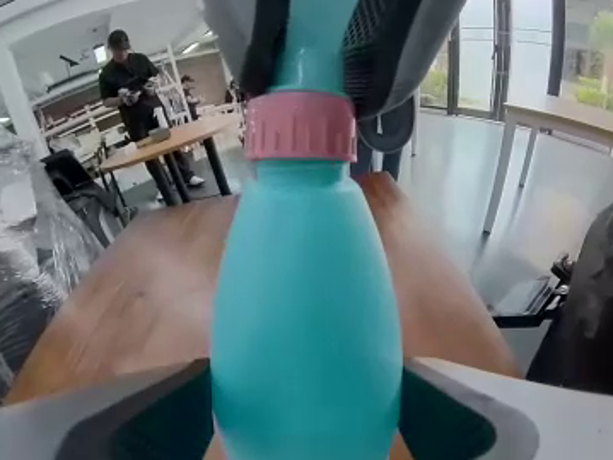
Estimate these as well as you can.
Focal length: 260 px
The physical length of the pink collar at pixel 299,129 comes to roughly 3.4 centimetres.
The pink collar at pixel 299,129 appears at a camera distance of 7.3 centimetres.
